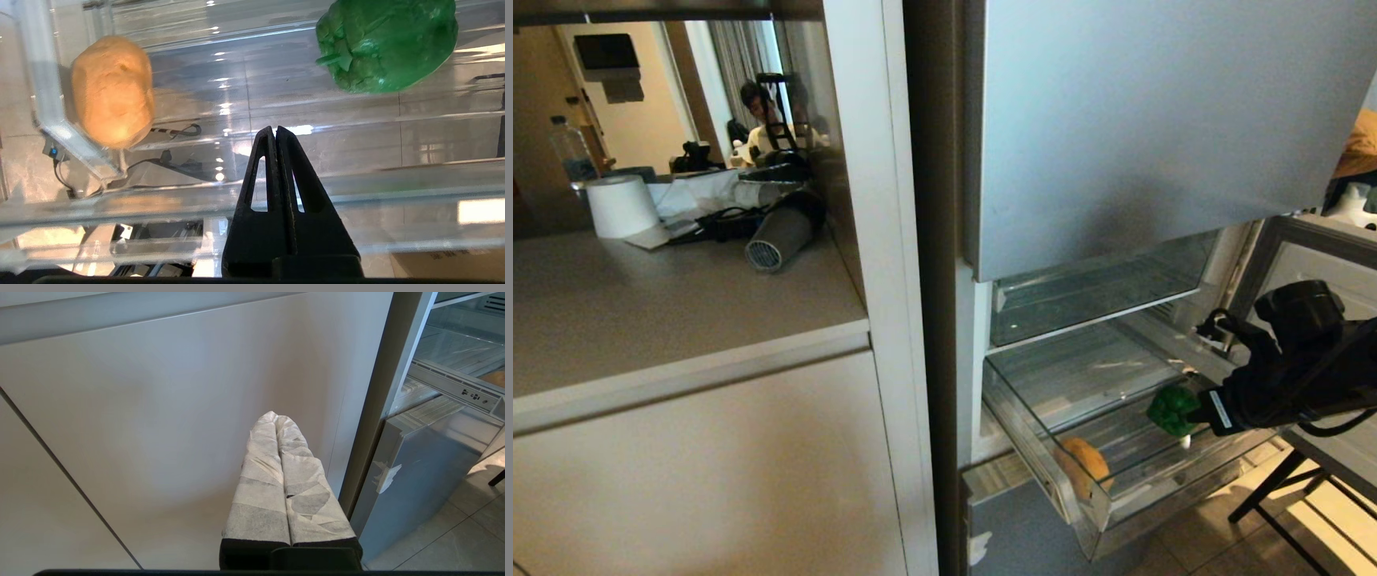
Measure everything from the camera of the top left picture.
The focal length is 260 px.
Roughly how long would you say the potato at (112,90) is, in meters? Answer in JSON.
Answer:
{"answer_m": 0.091}
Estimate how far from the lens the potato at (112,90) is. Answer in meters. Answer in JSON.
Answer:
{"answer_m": 0.196}
